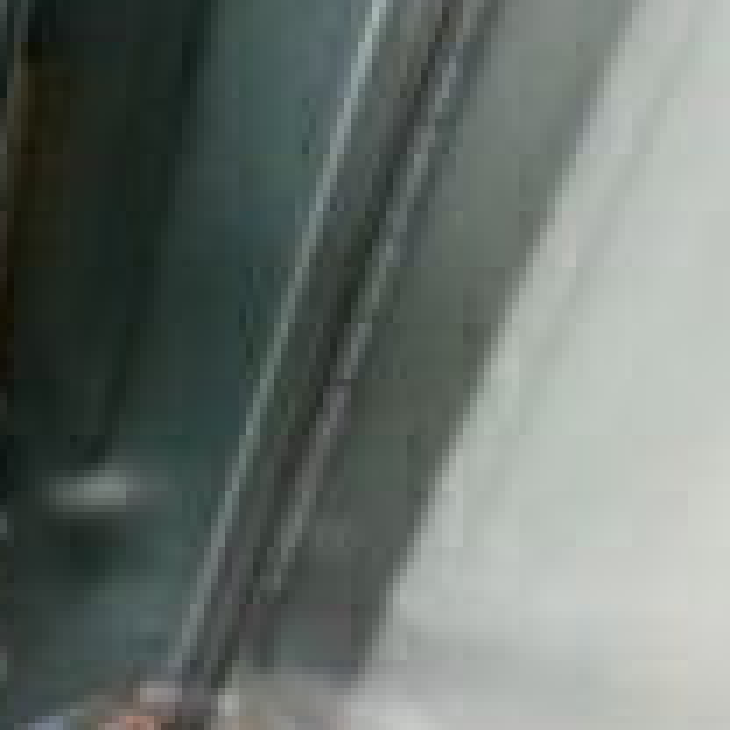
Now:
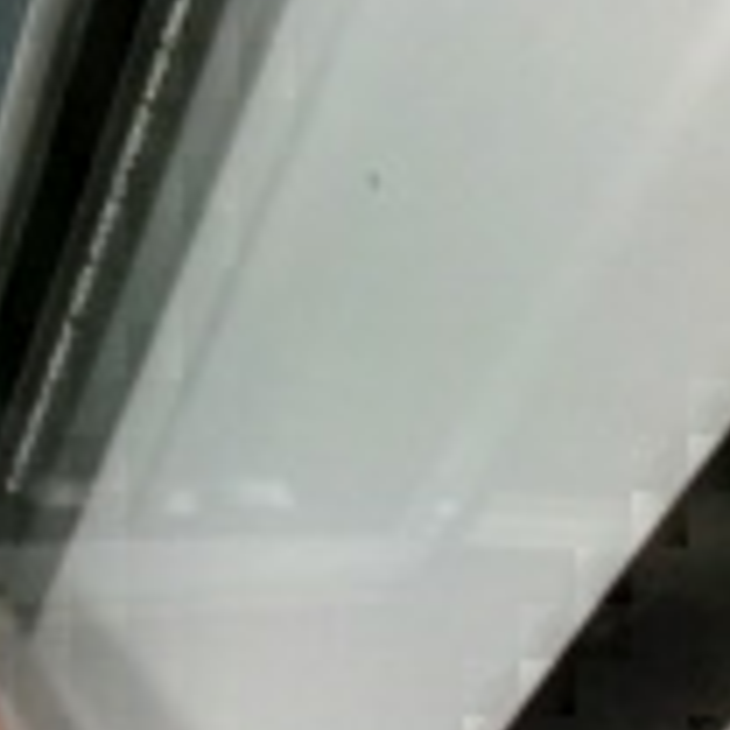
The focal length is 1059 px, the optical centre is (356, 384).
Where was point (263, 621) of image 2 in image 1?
[696, 680]
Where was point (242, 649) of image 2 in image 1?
[669, 713]
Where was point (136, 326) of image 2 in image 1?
[466, 383]
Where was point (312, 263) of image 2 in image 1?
[722, 284]
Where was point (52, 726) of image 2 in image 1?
out of view
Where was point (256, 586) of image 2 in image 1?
[680, 643]
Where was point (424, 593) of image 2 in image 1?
out of view
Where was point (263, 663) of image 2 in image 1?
[703, 726]
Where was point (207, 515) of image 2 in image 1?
[596, 574]
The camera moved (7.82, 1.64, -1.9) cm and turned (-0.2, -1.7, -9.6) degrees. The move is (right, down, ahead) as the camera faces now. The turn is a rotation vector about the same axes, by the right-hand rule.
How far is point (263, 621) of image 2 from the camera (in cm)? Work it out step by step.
Same point in image 1: (696, 680)
Lens distortion: small
Without the rotation = (696, 680) rotated by (0.2, 1.7, 9.6) degrees = (676, 734)
Parallax in x = 676 − 263 = 413 px
Pixels from centre = 676 − 356 = 320 px
Depth = (focal length × move right − pixels from centre × move ahead) / parallax = (1059 × 7.82 − 320 × (-1.9)) / 413 = (8281.38 − (-608)) / 413 = 8889.38 / 413 = 21.5 cm
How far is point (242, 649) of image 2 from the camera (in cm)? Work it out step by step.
Same point in image 1: (669, 713)
Lens distortion: small
Without the rotation = (669, 713) rotated by (0.2, 1.7, 9.6) degrees = (643, 762)
Parallax in x = 643 − 242 = 401 px
Pixels from centre = 643 − 356 = 287 px
Depth = (focal length × move right − pixels from centre × move ahead) / parallax = (1059 × 7.82 − 287 × (-1.9)) / 401 = (8281.38 − (-545.3)) / 401 = 8826.68 / 401 = 22.0 cm
